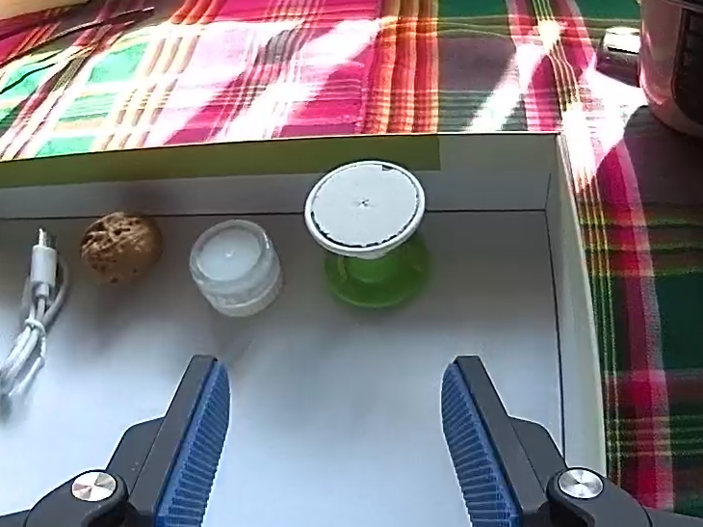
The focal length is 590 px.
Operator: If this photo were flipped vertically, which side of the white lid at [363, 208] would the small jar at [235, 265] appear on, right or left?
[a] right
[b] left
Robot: b
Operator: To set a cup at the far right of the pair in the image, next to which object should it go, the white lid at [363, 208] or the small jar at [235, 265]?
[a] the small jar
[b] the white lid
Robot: b
